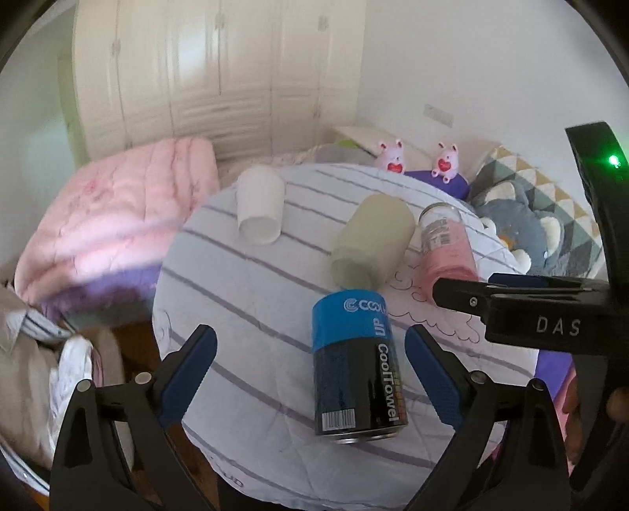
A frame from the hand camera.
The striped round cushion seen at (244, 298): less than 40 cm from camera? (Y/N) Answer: Y.
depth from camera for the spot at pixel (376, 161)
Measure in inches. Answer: Roughly 29.3 in.
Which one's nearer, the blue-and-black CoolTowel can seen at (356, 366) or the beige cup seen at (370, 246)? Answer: The blue-and-black CoolTowel can.
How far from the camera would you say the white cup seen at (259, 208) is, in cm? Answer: Roughly 27.6 cm.
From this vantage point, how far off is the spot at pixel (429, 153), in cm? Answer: Roughly 131.9 cm.
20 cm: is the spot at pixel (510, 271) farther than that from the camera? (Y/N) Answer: Y.
